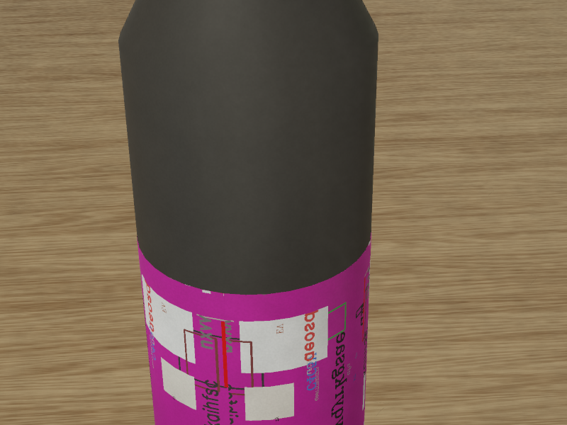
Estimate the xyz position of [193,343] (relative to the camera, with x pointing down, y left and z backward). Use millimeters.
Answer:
(47, 32, -378)

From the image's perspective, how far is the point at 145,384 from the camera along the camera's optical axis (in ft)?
6.154

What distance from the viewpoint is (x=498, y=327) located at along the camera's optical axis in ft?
6.585

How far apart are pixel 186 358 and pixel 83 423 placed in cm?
147.0

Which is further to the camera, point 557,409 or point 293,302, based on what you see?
point 557,409

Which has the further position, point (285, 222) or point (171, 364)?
point (171, 364)

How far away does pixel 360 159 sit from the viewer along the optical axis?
1.173ft

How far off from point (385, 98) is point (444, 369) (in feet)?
3.832

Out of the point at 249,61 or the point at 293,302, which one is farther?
the point at 293,302

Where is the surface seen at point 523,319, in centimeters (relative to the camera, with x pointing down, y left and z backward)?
(20.5, -46.2, -203.0)

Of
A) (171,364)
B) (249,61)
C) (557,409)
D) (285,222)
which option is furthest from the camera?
(557,409)

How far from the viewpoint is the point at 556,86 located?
296.3 centimetres

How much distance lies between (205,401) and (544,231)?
6.572 feet

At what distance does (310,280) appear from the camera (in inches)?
14.30

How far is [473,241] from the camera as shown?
2.270 metres

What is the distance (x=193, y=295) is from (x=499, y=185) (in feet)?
7.168

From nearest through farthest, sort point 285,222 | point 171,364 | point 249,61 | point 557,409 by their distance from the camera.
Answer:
1. point 249,61
2. point 285,222
3. point 171,364
4. point 557,409

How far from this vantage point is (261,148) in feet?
1.089

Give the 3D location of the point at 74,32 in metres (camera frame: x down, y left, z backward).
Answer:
(-0.576, 0.669, -3.368)

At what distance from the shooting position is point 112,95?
294.2 centimetres

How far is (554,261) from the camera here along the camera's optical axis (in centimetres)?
220.0

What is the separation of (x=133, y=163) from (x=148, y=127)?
2.5 centimetres
